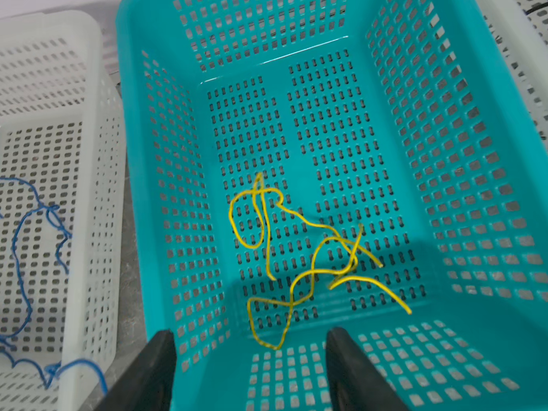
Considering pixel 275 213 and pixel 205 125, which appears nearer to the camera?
pixel 275 213

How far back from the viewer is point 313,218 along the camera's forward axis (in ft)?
0.909

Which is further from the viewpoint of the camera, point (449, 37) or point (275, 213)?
point (275, 213)

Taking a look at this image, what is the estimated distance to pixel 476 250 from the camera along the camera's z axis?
217mm

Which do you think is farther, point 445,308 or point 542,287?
point 445,308

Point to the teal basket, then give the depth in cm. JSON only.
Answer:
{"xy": [437, 124], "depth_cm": 22.7}

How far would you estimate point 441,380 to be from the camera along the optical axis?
0.590 ft

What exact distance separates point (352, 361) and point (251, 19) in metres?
0.285

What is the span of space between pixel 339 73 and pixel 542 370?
0.266m

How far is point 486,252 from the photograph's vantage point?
21.0 centimetres

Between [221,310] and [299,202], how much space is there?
12.4cm

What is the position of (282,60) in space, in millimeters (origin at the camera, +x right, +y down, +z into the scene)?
(9, -156, 306)

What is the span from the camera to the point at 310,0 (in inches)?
10.25

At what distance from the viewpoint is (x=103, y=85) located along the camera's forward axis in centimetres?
22.5

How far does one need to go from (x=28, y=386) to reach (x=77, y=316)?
0.461 ft

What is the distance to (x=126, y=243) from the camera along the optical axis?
0.949ft

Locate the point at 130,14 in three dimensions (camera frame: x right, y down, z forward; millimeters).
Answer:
(-126, -158, 218)

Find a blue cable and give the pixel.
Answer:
(14, 247)

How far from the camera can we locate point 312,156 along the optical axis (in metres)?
0.287
